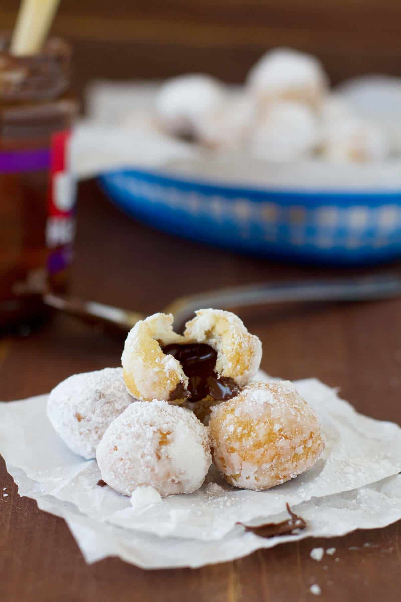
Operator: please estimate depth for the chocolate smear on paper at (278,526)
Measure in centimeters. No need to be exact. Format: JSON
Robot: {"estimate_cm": 33}
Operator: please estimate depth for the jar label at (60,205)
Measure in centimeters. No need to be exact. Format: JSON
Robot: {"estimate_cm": 51}
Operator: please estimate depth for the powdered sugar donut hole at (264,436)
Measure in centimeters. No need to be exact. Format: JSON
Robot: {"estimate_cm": 34}
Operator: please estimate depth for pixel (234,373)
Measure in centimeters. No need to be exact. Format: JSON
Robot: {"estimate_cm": 35}
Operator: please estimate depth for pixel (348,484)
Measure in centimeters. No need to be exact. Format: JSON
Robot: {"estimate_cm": 35}
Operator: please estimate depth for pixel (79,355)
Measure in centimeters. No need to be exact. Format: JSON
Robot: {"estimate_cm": 49}
